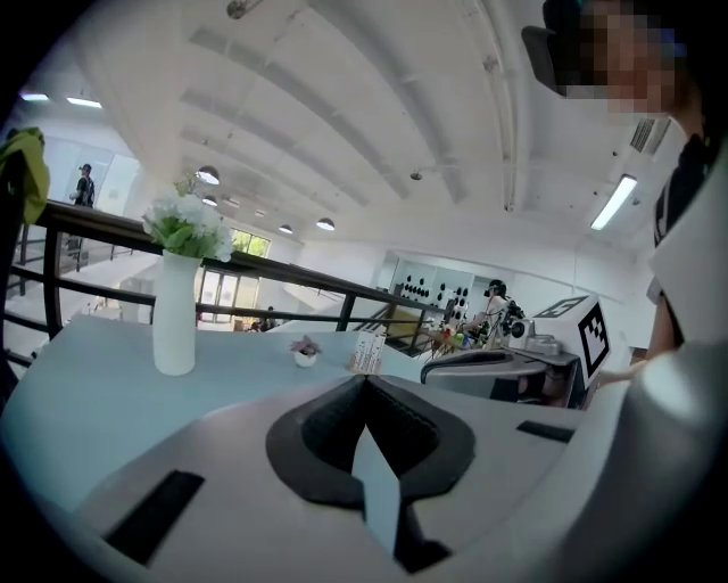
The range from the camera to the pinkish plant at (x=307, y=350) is 0.4 metres.
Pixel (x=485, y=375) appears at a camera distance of 0.1 metres.
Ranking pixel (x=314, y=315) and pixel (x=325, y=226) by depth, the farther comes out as pixel (x=325, y=226).
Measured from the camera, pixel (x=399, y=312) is 4.3 metres away.
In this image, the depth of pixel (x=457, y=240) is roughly 3.4 metres.
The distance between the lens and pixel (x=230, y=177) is 3.7 metres.
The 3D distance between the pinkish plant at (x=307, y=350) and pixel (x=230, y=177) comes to 6.1 metres.
